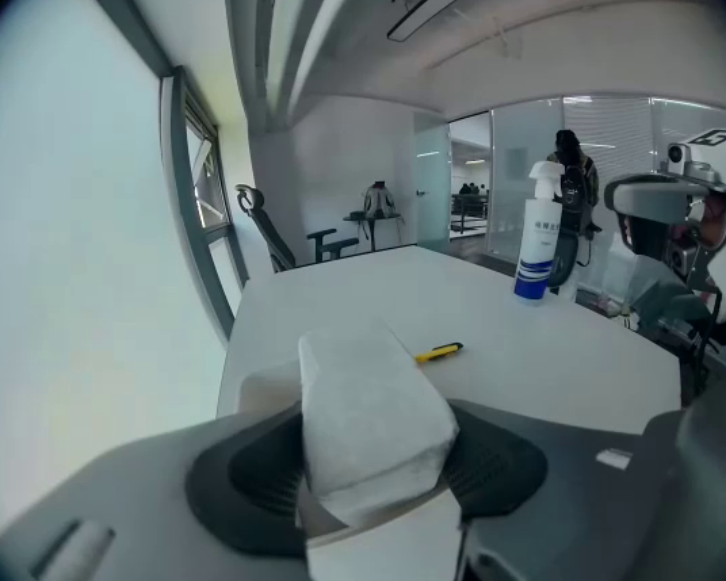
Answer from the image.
What is the Euclidean distance between the spot at x=252, y=145 and the packet at x=370, y=415 (m)? Digits only.
3.23
Where along the depth axis is the packet at x=370, y=415, counting from the camera (m)? Digits only.
0.07
Need depth of the spot at x=528, y=201 from the camera. Use m. Digits only.
0.27
how far away is the spot at x=516, y=240 from the camera in this shot
Use m. Digits only.
2.64
The spot at x=252, y=145 — depth (m)? Digits only.
2.21
Estimate, in the real 3D scene, the distance from the spot at x=455, y=195 to the spot at x=528, y=201. Use m. Digits only.
4.00
Tell me which of the spot at x=455, y=195 and the spot at x=255, y=337 sits nearer to the lens.
spot at x=255, y=337
